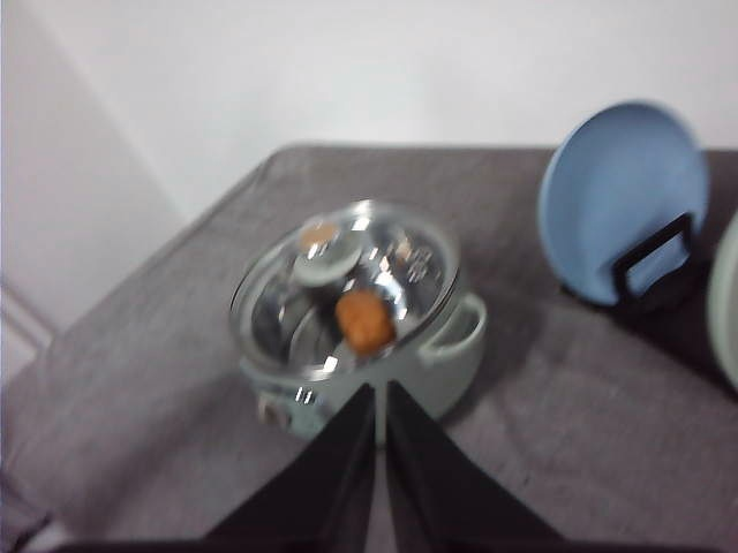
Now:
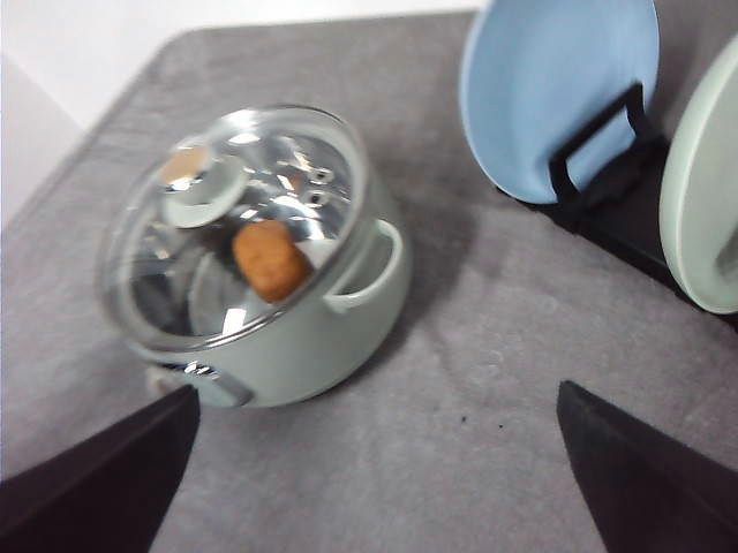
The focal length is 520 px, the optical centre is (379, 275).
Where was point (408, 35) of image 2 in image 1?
[488, 163]
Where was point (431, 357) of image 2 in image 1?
[498, 425]
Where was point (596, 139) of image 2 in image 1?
[653, 257]
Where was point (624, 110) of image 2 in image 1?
[678, 236]
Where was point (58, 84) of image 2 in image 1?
[171, 175]
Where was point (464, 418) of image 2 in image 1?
[527, 479]
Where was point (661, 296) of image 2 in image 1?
[710, 394]
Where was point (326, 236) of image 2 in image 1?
[410, 313]
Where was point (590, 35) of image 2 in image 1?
[650, 173]
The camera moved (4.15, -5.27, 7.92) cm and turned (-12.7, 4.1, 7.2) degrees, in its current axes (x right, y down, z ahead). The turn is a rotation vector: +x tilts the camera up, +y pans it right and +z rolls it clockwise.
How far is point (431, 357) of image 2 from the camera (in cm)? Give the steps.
In image 1: (498, 425)
Lens distortion: small
Without the rotation = (498, 425) rotated by (12.7, -4.1, -7.2) degrees = (466, 292)
Parallax in y = 292 − 357 = -65 px
Pixels from centre = 292 − 275 = 17 px
Depth = (focal length × move down − pixels from centre × move ahead) ÷ parallax = (520 × (-5.27) − 17 × 7.92) ÷ (-65) = (-2740.4 − 134.64) ÷ (-65) = -2875.04 ÷ (-65) = 44.2 cm
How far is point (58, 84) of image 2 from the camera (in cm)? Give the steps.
In image 1: (171, 175)
Lens distortion: small
Without the rotation = (171, 175) rotated by (12.7, -4.1, -7.2) degrees = (91, 76)
Parallax in x = 91 − 58 = 33 px
Pixels from centre = 91 − 379 = -288 px
Depth = (focal length × move right − pixels from centre × move ahead) ÷ parallax = (520 × 4.15 − (-288) × 7.92) ÷ 33 = (2158 − (-2280.96)) ÷ 33 = 4438.96 ÷ 33 = 134.5 cm
